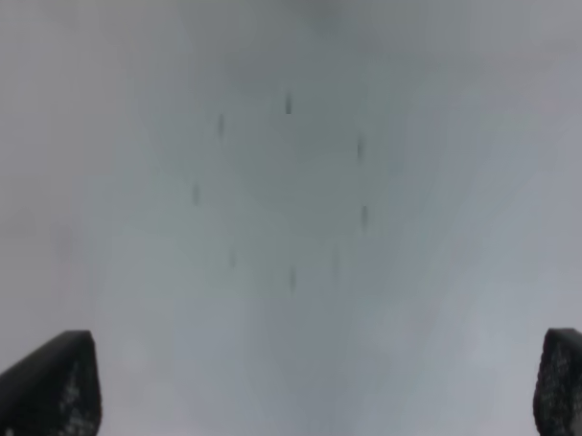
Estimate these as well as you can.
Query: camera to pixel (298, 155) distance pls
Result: Around 262 mm.
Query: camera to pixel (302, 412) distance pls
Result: Around 293 mm.
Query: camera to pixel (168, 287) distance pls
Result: Around 281 mm.
